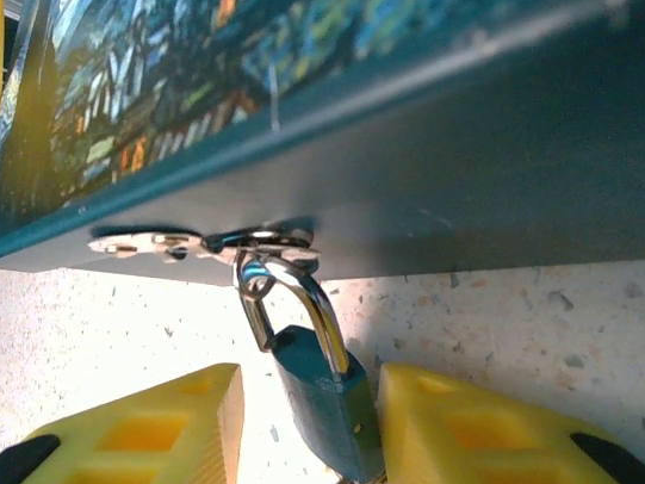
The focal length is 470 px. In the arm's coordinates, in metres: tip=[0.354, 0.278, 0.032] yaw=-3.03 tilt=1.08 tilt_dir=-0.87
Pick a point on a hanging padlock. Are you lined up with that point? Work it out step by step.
Hanging padlock: pixel (321, 392)
Going straight down, the gripper lands at: (311, 386)
Error right in the image ≈ 0.006 m
Error up in the image ≈ -0.001 m
Image right, in the arm's axes = (cos(yaw), sin(yaw)) = (cos(-3.03), sin(-3.03)) = (-0.994, -0.111)
Image up, in the arm's axes = (-sin(yaw), cos(yaw)) = (0.111, -0.994)
Move = error right × image right + error up × image up = 0.006 × (-0.994, -0.111) + (-0.001) × (0.111, -0.994) = (-0.006, 0.000) m
New position = tip + move = (0.354, 0.278) + (-0.006, 0.000) = (0.348, 0.278) m
Length of the move = √((-0.006)² + 0.000²) = 0.006 m
Lined up (within 0.02 m)? 0.006 < 0.02, so yes
